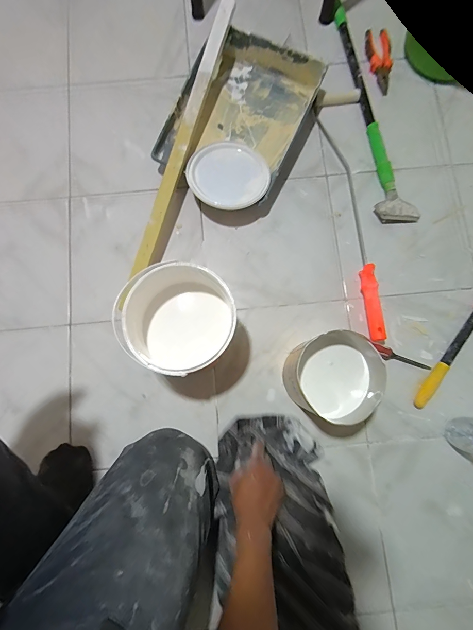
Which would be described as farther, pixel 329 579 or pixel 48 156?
pixel 48 156

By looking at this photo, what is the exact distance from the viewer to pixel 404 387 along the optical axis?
0.68m

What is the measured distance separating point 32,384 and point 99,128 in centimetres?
62.4

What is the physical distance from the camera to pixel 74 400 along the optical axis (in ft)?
2.25

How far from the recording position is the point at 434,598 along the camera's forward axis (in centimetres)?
64.3

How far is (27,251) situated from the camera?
75.4cm

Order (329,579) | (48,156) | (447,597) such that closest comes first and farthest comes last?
1. (329,579)
2. (447,597)
3. (48,156)

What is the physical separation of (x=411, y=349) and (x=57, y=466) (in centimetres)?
76.9

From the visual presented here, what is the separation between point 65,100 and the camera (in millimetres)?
828

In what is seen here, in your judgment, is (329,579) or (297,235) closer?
(329,579)

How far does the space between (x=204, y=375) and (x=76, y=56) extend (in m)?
0.89

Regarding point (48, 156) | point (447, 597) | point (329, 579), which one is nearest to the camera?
point (329, 579)

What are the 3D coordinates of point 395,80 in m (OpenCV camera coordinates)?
(0.404, -0.598, 0.838)

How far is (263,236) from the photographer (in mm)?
757

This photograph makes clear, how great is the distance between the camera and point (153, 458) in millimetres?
524

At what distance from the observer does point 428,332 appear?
721mm

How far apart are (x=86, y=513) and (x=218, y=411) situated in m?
0.29

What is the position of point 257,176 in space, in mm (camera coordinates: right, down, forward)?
(47, -304, 721)

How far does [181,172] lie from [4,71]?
0.56 meters

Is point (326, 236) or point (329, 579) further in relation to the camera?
point (326, 236)

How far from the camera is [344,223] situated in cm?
75.5

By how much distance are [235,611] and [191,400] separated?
0.35 meters

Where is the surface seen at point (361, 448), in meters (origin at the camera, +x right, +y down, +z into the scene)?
(0.256, 0.271, 0.671)
